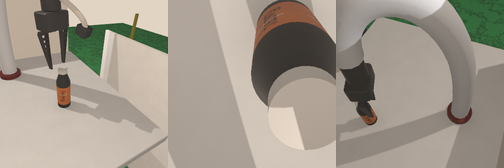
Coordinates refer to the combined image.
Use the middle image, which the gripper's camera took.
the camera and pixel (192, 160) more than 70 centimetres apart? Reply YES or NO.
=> NO.
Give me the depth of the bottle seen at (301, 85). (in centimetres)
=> Maybe 11.7 centimetres.
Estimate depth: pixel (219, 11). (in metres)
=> I'd estimate 0.252 metres.
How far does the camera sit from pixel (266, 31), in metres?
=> The depth is 0.175 metres.
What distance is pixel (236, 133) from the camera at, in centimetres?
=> Maybe 29.2 centimetres.
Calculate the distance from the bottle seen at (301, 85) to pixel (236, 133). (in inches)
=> I get 7.2 inches.
